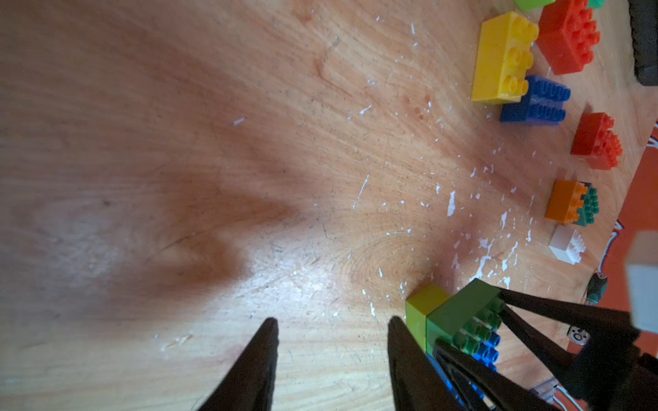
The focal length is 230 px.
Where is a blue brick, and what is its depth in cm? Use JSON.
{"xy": [538, 110], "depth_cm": 18.2}
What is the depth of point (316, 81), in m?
0.111
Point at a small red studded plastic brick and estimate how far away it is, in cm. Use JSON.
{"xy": [567, 37], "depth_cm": 18.8}
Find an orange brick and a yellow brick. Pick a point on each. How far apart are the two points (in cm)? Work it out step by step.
Orange brick: at (565, 203), depth ≈ 28.0 cm
Yellow brick: at (508, 33), depth ≈ 14.7 cm
Difference in the image plane ≈ 20.0 cm
Depth difference = 28.0 - 14.7 = 13.3 cm
Distance = √(difference in the image plane² + depth difference²) = √(20.0² + 13.3²) = 24.0 cm
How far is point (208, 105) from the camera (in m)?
0.091
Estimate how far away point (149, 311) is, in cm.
9.6
